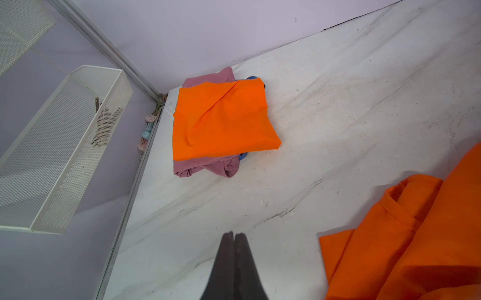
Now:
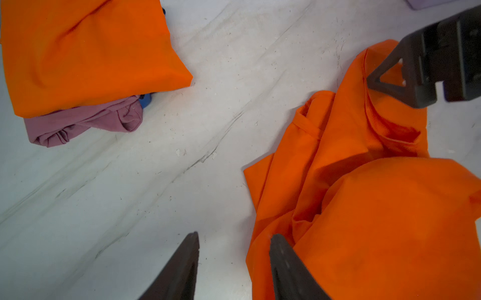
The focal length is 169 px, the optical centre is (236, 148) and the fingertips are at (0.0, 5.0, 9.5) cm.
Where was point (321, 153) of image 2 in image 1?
[415, 248]
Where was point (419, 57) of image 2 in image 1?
out of view
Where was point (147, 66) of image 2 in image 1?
[249, 134]
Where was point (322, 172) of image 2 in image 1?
[416, 272]
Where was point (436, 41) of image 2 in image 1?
out of view
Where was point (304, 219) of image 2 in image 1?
out of view
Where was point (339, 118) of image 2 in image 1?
[446, 213]
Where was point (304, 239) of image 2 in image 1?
out of view
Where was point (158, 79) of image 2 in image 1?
[254, 143]
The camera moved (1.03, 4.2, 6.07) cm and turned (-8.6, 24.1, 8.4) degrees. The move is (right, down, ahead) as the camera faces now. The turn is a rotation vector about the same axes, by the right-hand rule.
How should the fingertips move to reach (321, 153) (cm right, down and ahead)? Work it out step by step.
In image 1: (415, 248)
Lens distortion: small, but non-square pixels can throw off triangulation
Depth ≈ 20.6 cm
Right of the camera = (x - centre x) * depth / focal length = (321 - 236) * 20.6 / 169 = 10.4 cm
Down from the camera = (y - centre y) * depth / focal length = (153 - 148) * 20.6 / 169 = 0.6 cm
Offset = (right, down, depth) - fingertips = (10.4, 0.6, 20.6) - (0.0, 5.0, 9.5) = (10.4, -4.4, 11.1) cm
Would the fingertips close on that exact spot? no
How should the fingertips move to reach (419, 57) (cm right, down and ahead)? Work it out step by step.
In image 1: out of view, so can't triangulate
Depth ≈ 15.2 cm
Right of the camera ≈ 16.6 cm
Down from the camera ≈ -7.7 cm
Offset = (right, down, depth) - fingertips = (16.6, -7.7, 15.2) - (0.0, 5.0, 9.5) = (16.6, -12.7, 5.7) cm
Would the fingertips close on that exact spot? no
